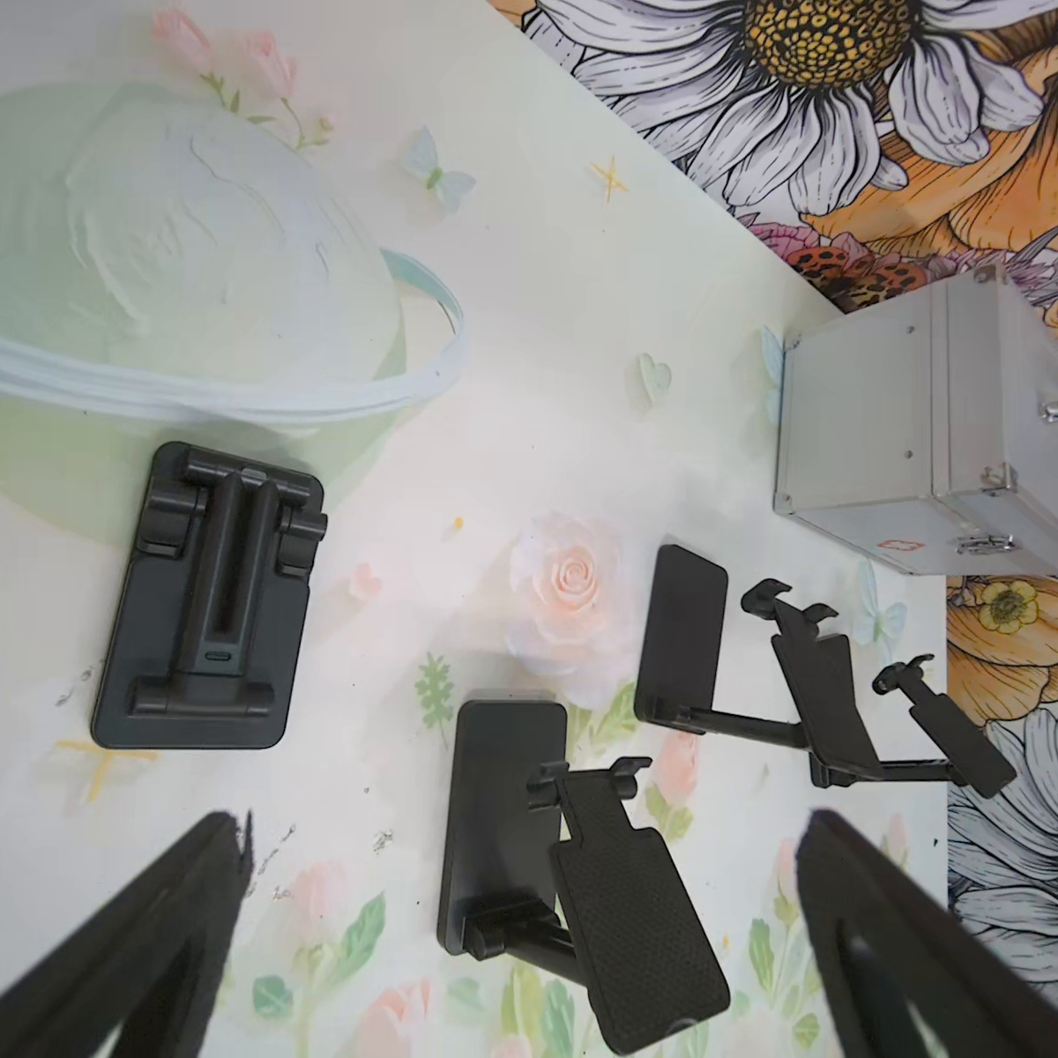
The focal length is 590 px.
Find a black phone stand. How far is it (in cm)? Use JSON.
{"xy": [630, 945], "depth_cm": 23.5}
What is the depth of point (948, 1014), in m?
0.068
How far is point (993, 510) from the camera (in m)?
0.423
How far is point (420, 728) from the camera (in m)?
0.307
